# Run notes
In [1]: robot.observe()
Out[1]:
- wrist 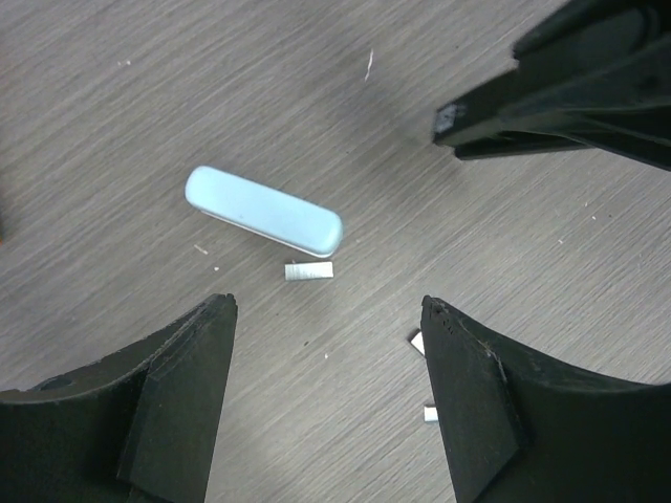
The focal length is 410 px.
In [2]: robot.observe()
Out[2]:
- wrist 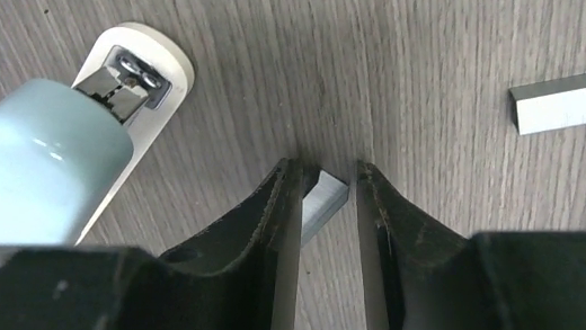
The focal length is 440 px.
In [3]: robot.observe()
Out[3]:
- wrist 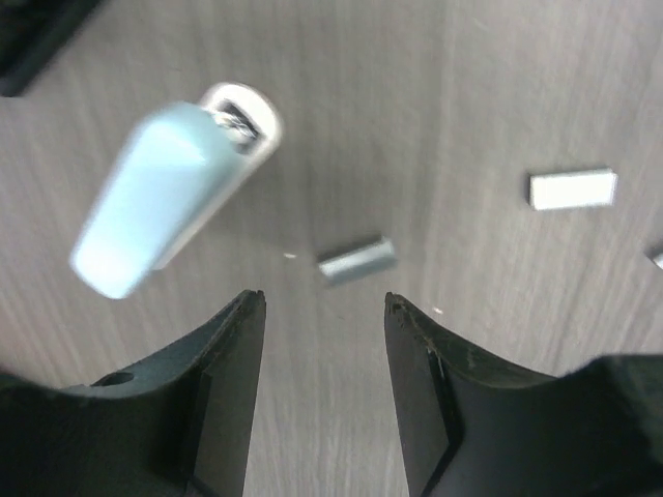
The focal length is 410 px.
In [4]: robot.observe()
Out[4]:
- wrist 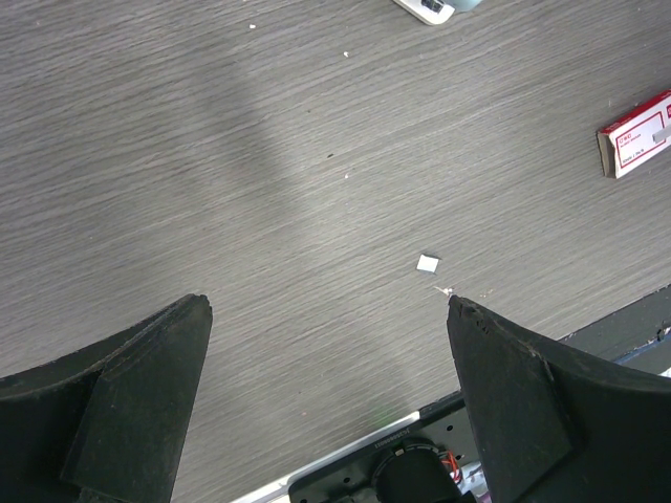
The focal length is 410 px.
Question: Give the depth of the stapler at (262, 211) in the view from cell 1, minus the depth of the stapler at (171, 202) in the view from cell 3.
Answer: 12.7 centimeters

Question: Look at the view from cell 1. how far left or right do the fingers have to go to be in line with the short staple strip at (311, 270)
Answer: left: 1.5 centimeters

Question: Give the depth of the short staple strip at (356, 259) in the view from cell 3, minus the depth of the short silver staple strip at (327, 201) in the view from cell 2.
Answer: 2.5 centimeters

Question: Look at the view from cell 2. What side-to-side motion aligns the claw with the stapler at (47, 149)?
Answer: left: 5.6 centimeters

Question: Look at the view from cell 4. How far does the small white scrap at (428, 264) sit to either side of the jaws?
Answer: right: 7.3 centimeters

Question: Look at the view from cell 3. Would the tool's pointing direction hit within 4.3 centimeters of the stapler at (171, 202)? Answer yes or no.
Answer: no

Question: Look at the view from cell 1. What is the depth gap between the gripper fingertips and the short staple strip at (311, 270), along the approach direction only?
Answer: approx. 10.2 centimeters

